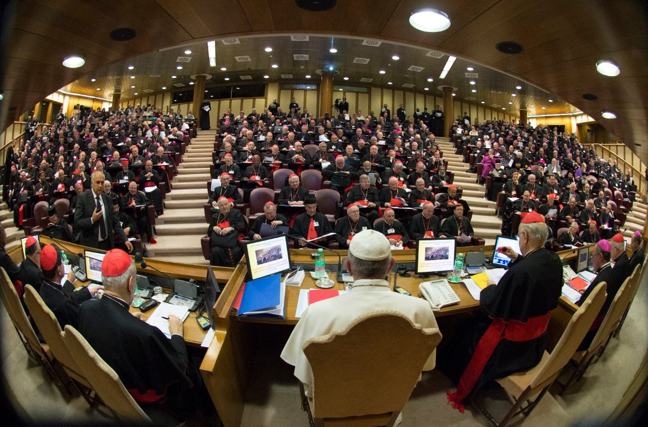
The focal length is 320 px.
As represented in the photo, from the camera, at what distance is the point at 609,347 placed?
10.5 ft

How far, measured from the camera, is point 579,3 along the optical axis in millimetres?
1604

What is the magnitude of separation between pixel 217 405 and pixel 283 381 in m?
0.93

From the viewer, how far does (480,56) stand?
97.6 inches

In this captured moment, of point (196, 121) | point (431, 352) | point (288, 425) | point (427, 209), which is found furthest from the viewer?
point (196, 121)

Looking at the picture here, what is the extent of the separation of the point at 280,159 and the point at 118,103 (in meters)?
17.9

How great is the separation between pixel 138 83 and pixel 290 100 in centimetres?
824

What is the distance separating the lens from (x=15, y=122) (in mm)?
2770

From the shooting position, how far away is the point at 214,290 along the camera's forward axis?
2.16 metres

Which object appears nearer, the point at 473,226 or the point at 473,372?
the point at 473,372

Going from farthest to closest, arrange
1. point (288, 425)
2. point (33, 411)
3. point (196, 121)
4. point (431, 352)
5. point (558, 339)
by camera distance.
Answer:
point (196, 121)
point (558, 339)
point (288, 425)
point (33, 411)
point (431, 352)

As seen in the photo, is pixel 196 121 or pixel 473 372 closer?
pixel 473 372

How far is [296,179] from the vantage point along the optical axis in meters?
5.84

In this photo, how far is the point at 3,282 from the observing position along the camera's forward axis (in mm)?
2225

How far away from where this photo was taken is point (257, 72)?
15.6 metres

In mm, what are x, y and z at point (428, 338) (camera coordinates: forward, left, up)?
(1316, -428, -513)

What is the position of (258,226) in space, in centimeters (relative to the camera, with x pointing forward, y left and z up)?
(502, 102, -21)

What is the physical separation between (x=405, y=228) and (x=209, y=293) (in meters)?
4.40

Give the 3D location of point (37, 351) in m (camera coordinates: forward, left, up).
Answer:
(2.40, 2.15, -1.03)

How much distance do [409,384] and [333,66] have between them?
1434 cm

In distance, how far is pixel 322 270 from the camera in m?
2.94

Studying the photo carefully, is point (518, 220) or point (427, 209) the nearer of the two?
point (427, 209)

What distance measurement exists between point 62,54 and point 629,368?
14.9ft
